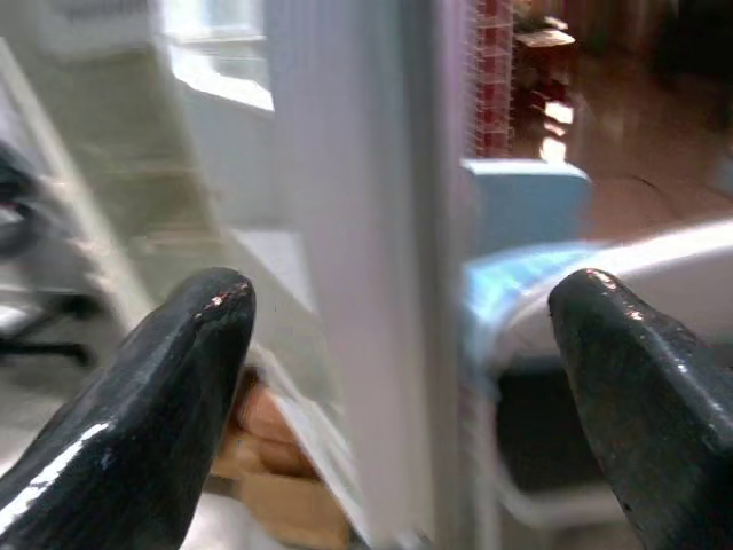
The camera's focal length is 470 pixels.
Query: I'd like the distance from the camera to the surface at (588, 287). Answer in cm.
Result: 9.0 cm
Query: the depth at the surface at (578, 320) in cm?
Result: 9.0 cm
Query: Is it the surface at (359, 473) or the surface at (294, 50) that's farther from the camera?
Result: the surface at (359, 473)
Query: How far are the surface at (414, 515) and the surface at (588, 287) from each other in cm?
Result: 46.8 cm
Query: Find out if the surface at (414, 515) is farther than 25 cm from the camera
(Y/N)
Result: Y
